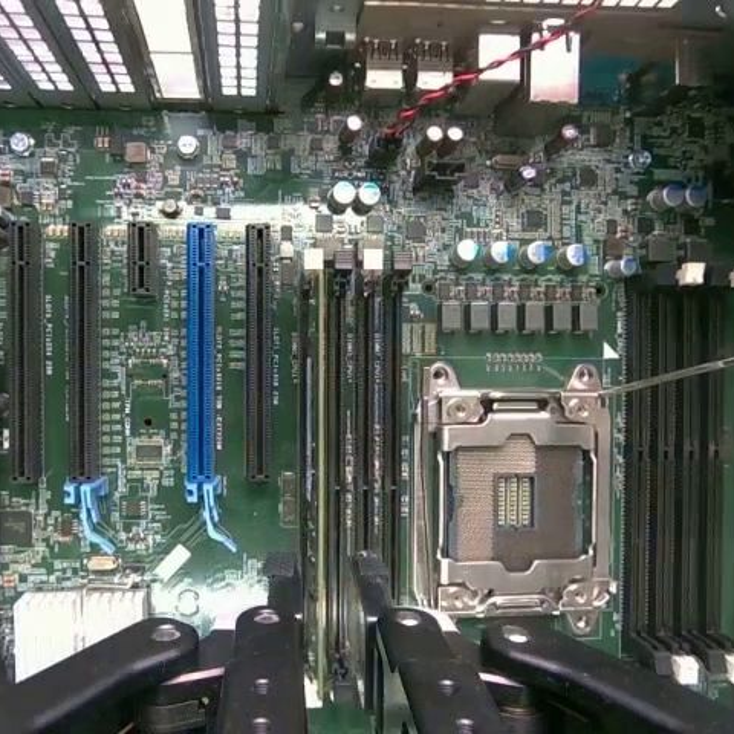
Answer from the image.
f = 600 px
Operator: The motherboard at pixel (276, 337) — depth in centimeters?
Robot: 21.8 cm
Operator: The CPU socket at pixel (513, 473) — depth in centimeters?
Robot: 22.2 cm
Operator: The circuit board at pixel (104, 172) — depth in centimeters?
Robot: 21.4 cm
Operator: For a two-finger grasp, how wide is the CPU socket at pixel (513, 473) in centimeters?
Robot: 7.5 cm
